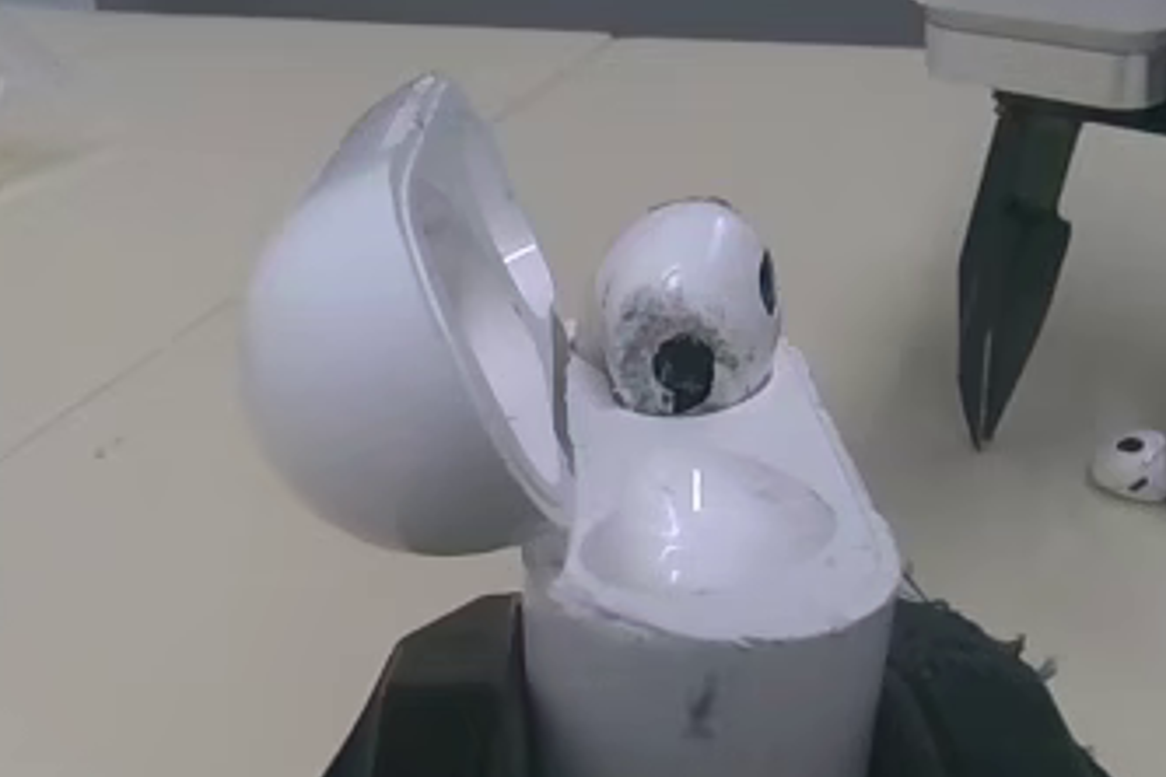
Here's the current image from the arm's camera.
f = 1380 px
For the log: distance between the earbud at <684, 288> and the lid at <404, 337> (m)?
about 0.018 metres
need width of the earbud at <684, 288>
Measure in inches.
about 0.4 inches
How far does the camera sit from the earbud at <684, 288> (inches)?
about 3.1 inches
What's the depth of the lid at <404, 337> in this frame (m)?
about 0.069 metres
